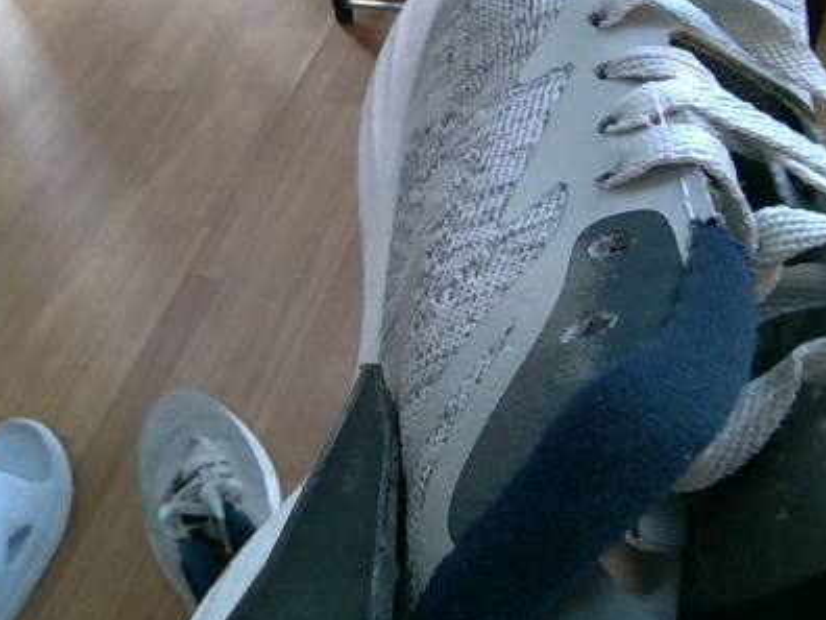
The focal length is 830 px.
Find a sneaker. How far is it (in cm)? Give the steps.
Location: (205, 470)
Edges: (148, 537), (243, 424)
Apparent span = sqrt((243 - 148)**2 + (537 - 424)**2) = 148 px
Actual span ~ 11.0 cm
Distance from the camera = focal length * actual span / apparent span = 830 * 11.0 / 148 = 61.7 cm
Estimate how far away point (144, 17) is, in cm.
112.6
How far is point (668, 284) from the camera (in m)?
0.07
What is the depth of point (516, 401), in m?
0.07
